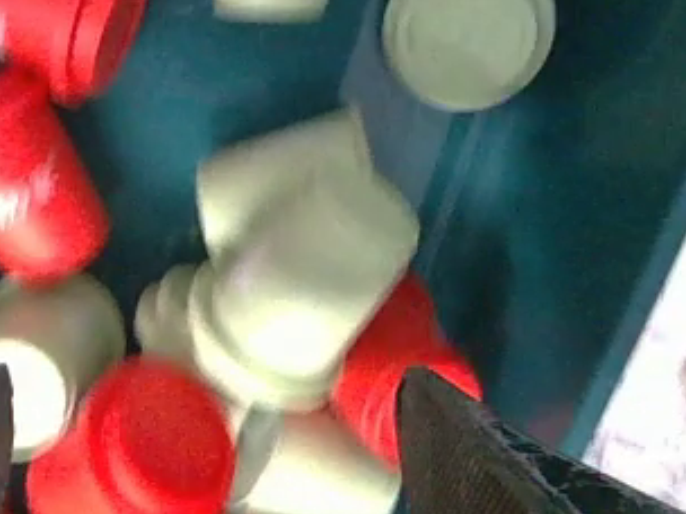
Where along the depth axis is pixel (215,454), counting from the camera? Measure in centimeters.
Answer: 17.7 centimeters
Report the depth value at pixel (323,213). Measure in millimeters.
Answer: 167 millimeters
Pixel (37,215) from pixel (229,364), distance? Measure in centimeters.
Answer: 5.3 centimeters
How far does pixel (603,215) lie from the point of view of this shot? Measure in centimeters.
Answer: 18.2 centimeters
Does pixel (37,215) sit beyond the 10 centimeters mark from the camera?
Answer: yes
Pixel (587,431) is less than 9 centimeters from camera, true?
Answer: no
